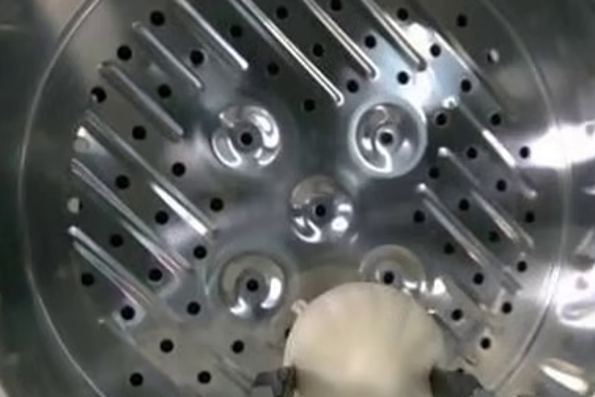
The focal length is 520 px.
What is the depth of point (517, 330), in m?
0.293
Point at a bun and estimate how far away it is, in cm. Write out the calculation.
Position in the image: (361, 356)
Opposite edges: (285, 356), (443, 356)
Span in pixels = 443 - 285 = 158 px
Actual span ~ 7.3 cm
Depth = focal length * actual span / span in pixels = 520 * 7.3 / 158 = 24.0 cm
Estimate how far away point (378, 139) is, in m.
0.270
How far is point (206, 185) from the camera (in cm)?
25.5
